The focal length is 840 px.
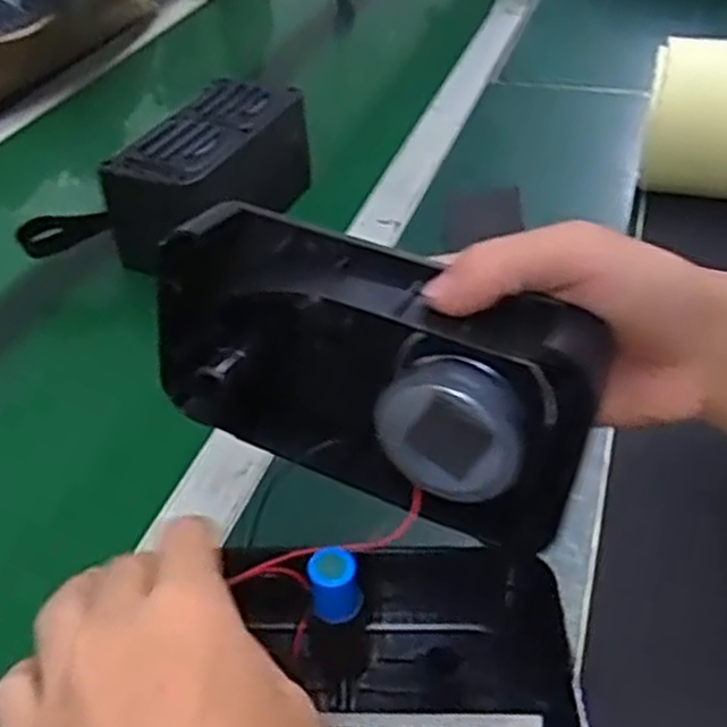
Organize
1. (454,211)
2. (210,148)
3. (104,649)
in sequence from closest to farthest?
(104,649) < (210,148) < (454,211)

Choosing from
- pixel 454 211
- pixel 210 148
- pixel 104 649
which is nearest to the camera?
pixel 104 649

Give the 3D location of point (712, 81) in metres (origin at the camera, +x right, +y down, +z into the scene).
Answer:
(0.254, -0.207, 0.610)

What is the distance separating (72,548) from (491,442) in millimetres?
497

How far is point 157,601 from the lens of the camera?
0.244 m

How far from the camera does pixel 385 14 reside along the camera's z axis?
2.034m

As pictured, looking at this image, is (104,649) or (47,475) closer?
(104,649)

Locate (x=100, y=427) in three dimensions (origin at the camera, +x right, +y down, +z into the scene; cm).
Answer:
(-21.9, 5.1, 69.6)

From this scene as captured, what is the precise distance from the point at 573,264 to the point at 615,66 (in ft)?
2.807

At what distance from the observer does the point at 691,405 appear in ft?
1.062

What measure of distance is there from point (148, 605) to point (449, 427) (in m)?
0.118

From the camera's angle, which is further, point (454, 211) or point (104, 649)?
point (454, 211)

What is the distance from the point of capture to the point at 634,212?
671mm

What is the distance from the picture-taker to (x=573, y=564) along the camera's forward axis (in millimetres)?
429

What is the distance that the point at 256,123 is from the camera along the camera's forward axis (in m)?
0.642

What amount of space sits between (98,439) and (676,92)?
0.527 m

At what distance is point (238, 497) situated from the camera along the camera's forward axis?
0.468 metres

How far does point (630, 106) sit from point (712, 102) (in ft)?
0.704

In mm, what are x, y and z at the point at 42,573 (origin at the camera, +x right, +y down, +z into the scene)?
(-257, 165, 678)

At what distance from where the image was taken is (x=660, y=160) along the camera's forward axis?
639mm

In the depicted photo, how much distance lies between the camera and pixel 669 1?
41.50 inches

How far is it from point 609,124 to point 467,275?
0.585 metres
